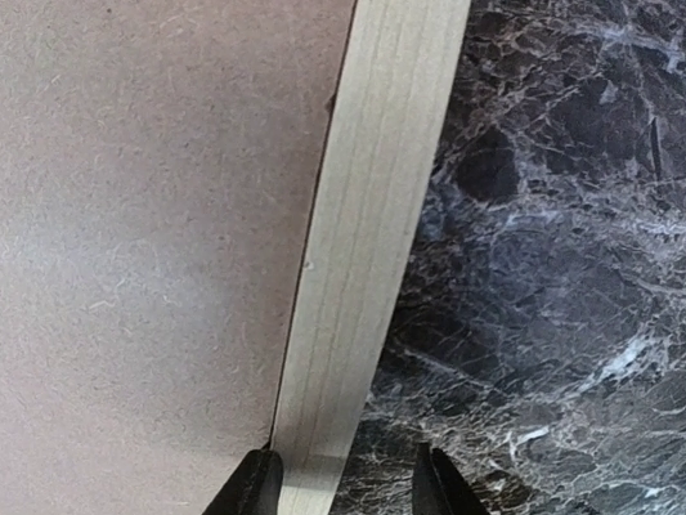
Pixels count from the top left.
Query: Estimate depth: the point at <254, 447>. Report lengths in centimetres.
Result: Around 10.0 cm.
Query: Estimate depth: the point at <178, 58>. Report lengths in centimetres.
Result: Around 6.8 cm.
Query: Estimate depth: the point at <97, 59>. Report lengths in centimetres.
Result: Around 6.8 cm.
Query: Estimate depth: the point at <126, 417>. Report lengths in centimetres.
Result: Around 9.8 cm.
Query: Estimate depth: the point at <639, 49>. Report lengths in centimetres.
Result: Around 8.4 cm.
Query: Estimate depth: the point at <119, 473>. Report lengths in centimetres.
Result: Around 10.6 cm.
